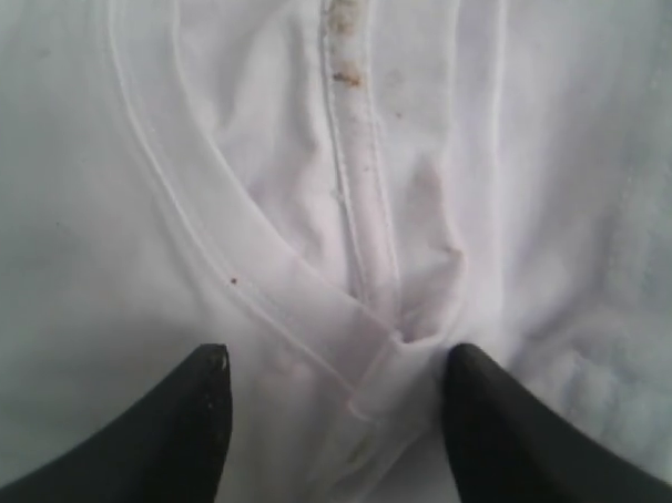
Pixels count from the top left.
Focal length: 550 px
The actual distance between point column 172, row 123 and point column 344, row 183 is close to 0.044 m.
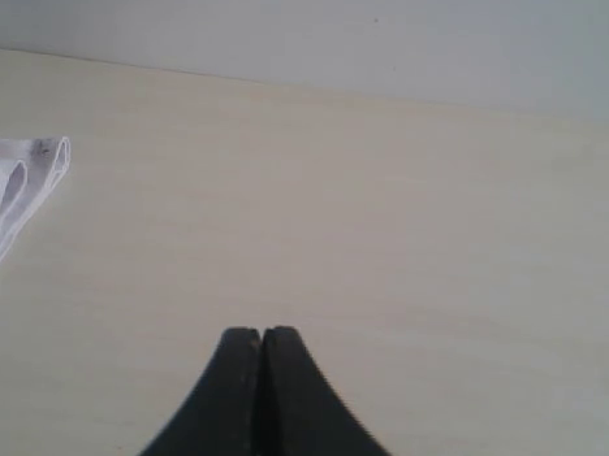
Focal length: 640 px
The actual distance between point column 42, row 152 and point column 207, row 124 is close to 0.156 m.
